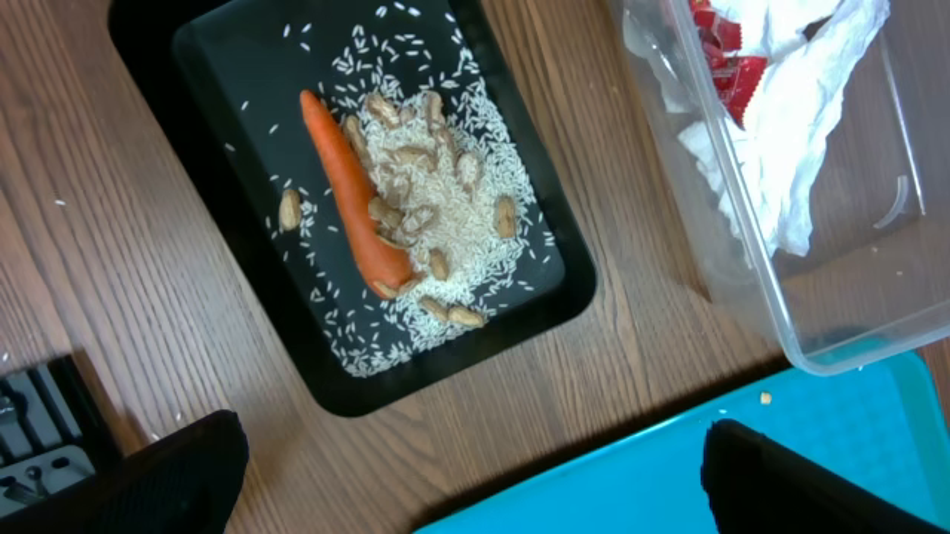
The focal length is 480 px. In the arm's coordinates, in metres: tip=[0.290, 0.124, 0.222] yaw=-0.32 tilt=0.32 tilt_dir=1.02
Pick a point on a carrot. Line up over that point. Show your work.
Carrot: pixel (383, 266)
Spot straight below the gripper: (450, 270)
Error right in the image ≈ -0.041 m
Error up in the image ≈ 0.004 m
Image right, in the arm's axes = (cos(yaw), sin(yaw)) = (cos(-0.32), sin(-0.32)) = (0.949, -0.315)
Image up, in the arm's axes = (-sin(yaw), cos(yaw)) = (0.315, 0.949)
Move = error right × image right + error up × image up = -0.041 × (0.949, -0.315) + 0.004 × (0.315, 0.949) = (-0.038, 0.017) m
New position = tip + move = (0.290, 0.124) + (-0.038, 0.017) = (0.252, 0.141) m
Distance to move = √((-0.038)² + 0.017²) = 0.042 m
Lined up to begin with (within 0.02 m)? 0.042 ≥ 0.02, so no
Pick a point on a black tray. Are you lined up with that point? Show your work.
Black tray: pixel (146, 22)
Spot straight below the gripper: (450, 270)
Error right in the image ≈ -0.183 m
Error up in the image ≈ 0.149 m
Image right, in the arm's axes = (cos(yaw), sin(yaw)) = (cos(-0.32), sin(-0.32)) = (0.949, -0.315)
Image up, in the arm's axes = (-sin(yaw), cos(yaw)) = (0.315, 0.949)
Move = error right × image right + error up × image up = -0.183 × (0.949, -0.315) + 0.149 × (0.315, 0.949) = (-0.127, 0.199) m
New position = tip + move = (0.290, 0.124) + (-0.127, 0.199) = (0.163, 0.323) m
Distance to move = √((-0.127)² + 0.199²) = 0.236 m
Lined up (within 0.02 m)? 0.236 ≥ 0.02, so no
